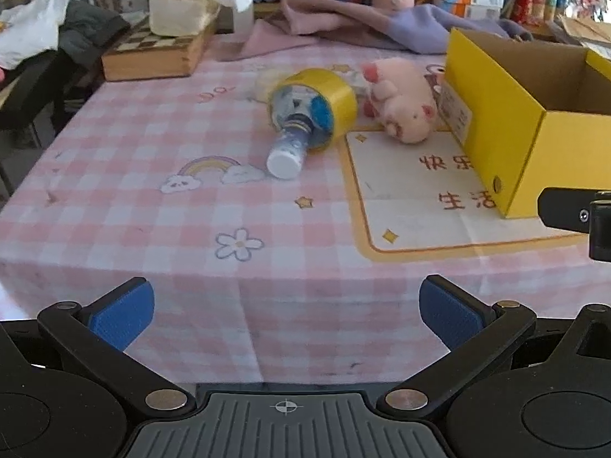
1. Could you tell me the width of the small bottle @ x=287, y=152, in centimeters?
3.2 centimeters
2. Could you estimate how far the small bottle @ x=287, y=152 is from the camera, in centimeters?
38.2 centimeters
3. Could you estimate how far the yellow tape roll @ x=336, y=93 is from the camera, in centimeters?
39.6 centimeters
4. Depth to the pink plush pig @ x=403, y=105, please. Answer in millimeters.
427 millimeters
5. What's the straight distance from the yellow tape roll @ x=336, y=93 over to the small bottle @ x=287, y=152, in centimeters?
7.8 centimeters
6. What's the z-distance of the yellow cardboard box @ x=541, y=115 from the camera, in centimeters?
28.6 centimeters
